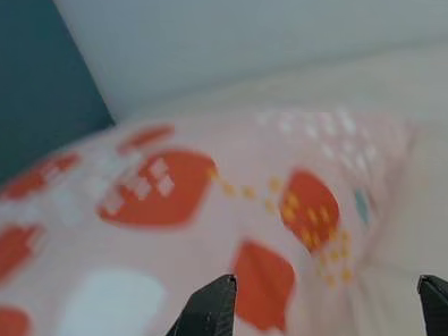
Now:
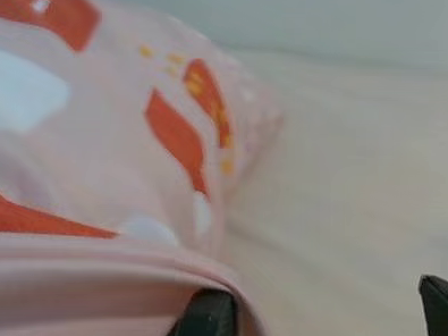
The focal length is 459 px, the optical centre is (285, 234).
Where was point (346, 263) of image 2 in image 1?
out of view
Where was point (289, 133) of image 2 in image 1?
[423, 151]
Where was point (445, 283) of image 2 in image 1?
on the gripper
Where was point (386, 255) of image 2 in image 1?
out of view
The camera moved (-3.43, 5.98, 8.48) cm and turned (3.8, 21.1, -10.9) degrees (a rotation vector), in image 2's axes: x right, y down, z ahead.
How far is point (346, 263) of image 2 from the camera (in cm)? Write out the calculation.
Same point in image 1: out of view, so can't triangulate
Depth by eye ~ 32.8 cm
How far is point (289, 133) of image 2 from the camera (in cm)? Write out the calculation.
Same point in image 1: (423, 151)
Lens distortion: small
Without the rotation = (423, 151) rotated by (-3.8, -21.1, 10.9) degrees = (260, 196)
Parallax in y = 196 - 133 = 63 px
Pixels from centre = 196 - 234 = -38 px
Depth = (focal length * move down - pixels from centre * move ahead) / parallax = (459 * 5.98 - (-38) * 8.48) / 63 = (2744.82 - (-322.24)) / 63 = 3067.06 / 63 = 48.7 cm
